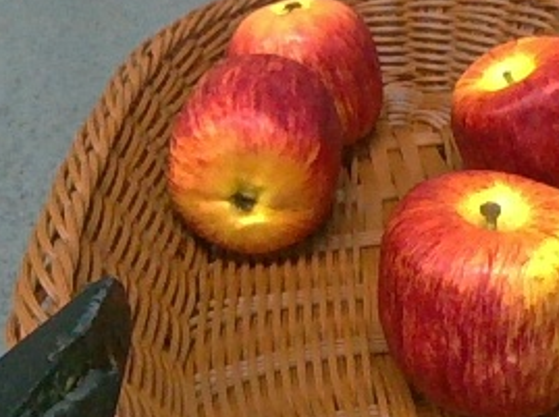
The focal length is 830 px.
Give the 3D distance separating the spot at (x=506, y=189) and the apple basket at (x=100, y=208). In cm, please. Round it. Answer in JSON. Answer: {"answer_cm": 13}
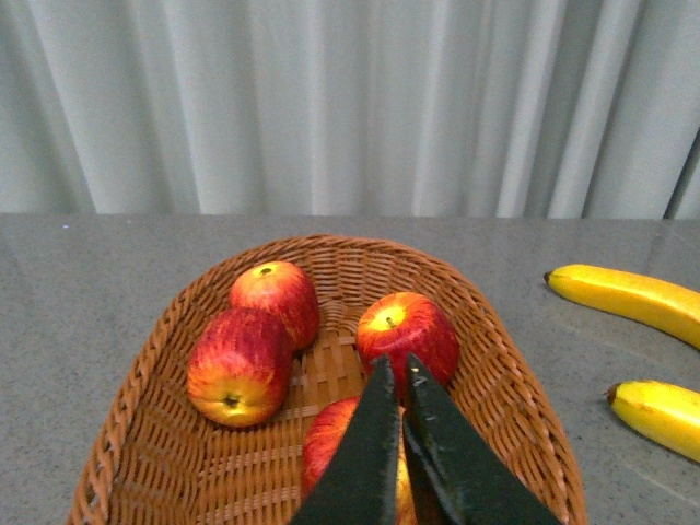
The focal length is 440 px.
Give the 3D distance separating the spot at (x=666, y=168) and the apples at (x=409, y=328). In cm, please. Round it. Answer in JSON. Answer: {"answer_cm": 51}
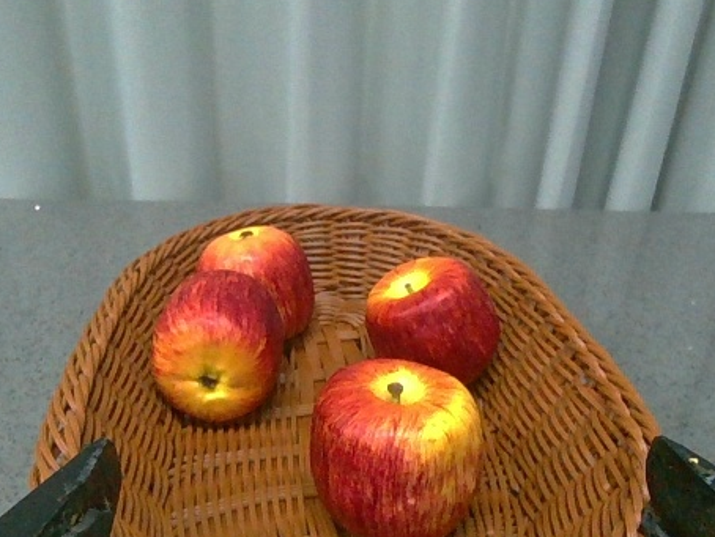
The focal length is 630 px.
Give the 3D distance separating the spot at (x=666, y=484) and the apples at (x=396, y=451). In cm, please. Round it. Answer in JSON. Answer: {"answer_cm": 14}
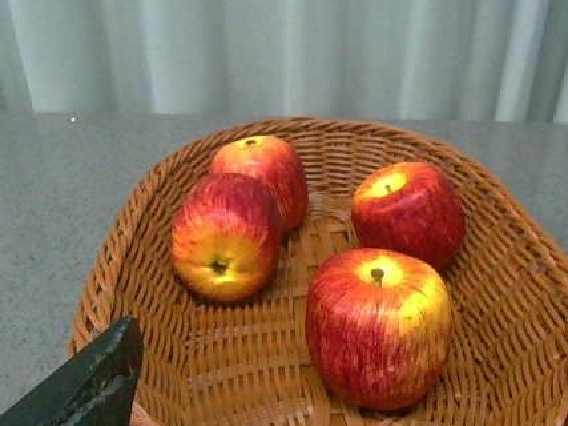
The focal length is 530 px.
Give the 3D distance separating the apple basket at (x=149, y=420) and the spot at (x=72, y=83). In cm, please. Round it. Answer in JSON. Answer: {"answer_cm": 58}
